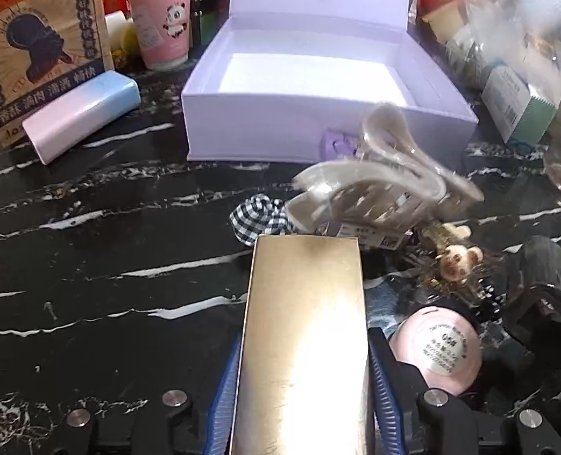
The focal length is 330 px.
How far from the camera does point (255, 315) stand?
11.4 cm

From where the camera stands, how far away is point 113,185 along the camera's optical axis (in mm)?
235

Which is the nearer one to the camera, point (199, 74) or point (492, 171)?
point (199, 74)

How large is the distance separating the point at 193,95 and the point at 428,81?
0.780 feet

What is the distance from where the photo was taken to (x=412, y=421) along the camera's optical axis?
6.5cm

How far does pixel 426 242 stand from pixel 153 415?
0.16 metres

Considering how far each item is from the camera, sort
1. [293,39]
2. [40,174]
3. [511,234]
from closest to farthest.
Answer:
[511,234]
[40,174]
[293,39]

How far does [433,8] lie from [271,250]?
1.519 feet

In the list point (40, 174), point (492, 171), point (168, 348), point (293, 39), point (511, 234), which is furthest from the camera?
point (293, 39)

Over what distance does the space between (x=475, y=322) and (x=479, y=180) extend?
0.481 feet

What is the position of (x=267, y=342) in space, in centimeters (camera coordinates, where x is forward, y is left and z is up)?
(10.7, 0.5, -3.9)

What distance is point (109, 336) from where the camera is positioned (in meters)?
0.16

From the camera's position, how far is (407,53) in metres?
0.34

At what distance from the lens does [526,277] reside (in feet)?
0.32

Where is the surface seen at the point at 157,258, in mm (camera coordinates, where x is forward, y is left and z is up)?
(195, 77, -18)

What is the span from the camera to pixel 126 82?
11.15 inches

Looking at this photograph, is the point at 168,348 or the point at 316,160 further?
the point at 316,160

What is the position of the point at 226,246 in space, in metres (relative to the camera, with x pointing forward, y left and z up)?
(0.203, 0.033, -0.012)

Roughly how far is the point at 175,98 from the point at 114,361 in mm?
268

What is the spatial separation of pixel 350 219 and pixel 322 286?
0.04m

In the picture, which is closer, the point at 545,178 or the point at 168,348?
the point at 168,348

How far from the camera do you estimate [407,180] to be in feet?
0.47

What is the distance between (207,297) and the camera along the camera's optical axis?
0.18 meters
